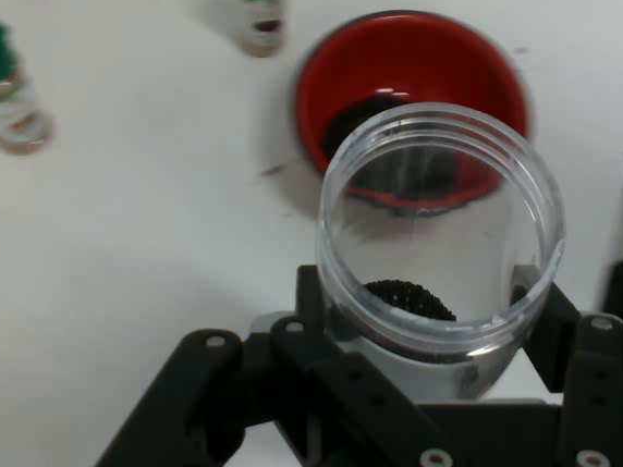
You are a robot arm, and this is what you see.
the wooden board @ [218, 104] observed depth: Not in this picture.
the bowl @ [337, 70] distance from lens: 451 mm.
